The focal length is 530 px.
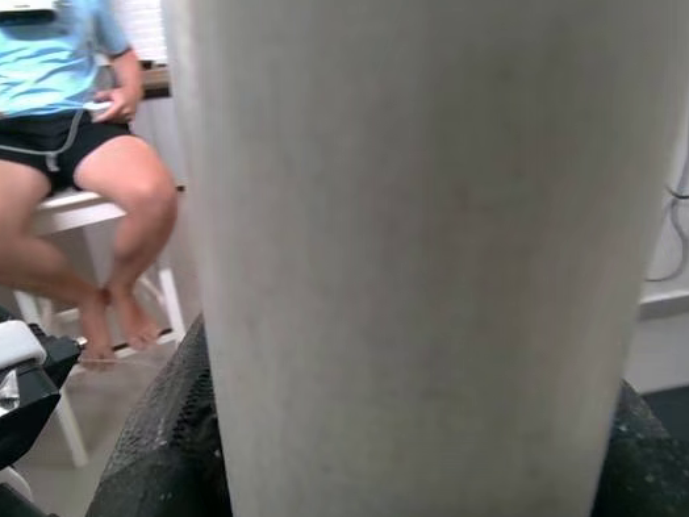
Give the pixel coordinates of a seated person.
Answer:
(37,96)

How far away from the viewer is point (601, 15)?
44mm

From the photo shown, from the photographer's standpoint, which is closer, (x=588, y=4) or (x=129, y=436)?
(x=588, y=4)

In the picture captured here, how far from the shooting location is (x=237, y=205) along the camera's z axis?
0.179 feet

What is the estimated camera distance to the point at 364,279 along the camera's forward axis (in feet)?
0.17

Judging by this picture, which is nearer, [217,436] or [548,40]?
[548,40]

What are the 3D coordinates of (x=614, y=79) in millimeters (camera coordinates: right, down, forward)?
(24, -16, 46)

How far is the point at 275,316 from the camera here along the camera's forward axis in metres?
0.06

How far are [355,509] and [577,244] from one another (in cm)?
3.7

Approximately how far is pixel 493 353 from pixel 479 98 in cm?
2.5

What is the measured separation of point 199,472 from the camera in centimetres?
6.3

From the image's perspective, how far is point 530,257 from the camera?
2.01 inches

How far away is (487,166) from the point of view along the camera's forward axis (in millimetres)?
47

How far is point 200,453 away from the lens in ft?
0.21

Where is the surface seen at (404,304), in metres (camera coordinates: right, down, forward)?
(0.006, 0.004, 0.053)

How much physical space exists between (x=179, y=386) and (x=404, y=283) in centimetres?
3.4

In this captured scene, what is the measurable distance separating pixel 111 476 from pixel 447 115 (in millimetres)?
53
